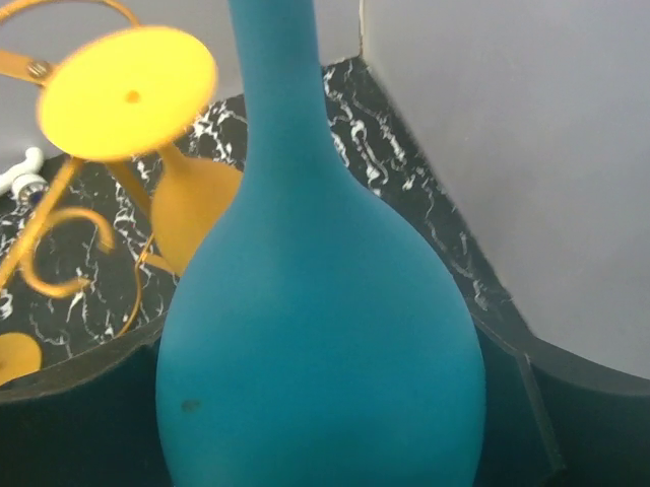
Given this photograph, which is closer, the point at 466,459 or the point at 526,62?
the point at 466,459

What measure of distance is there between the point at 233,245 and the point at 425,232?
46.8cm

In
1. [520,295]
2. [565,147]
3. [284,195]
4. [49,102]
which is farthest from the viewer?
[520,295]

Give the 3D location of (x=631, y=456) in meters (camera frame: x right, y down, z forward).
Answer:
(0.038, 0.026, 0.053)

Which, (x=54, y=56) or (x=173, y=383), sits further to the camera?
(x=54, y=56)

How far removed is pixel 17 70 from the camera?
20.0 centimetres

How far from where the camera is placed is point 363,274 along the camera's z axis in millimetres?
80

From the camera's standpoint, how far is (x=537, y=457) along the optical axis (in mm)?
72

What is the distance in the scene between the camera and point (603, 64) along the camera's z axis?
274 mm

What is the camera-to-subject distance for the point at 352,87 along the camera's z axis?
629 mm

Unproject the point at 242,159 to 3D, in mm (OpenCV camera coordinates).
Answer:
(-108, -110, 581)

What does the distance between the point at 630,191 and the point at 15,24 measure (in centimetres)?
57.2

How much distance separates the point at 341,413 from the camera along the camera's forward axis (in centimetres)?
7.7

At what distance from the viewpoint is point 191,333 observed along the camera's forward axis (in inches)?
3.34

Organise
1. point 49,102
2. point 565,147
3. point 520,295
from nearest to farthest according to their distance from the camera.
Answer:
point 49,102 < point 565,147 < point 520,295

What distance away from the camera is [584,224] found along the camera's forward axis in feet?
1.126

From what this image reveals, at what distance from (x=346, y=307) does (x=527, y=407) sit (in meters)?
0.036

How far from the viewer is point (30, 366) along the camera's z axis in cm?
47.2

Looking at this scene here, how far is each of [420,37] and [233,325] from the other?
1.564 ft

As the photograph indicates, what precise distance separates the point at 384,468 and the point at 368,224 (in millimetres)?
45

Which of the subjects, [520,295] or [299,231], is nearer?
[299,231]

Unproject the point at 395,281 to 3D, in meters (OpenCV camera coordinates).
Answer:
(0.013, 0.007, 0.083)

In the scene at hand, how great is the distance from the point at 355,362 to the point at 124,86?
166 mm
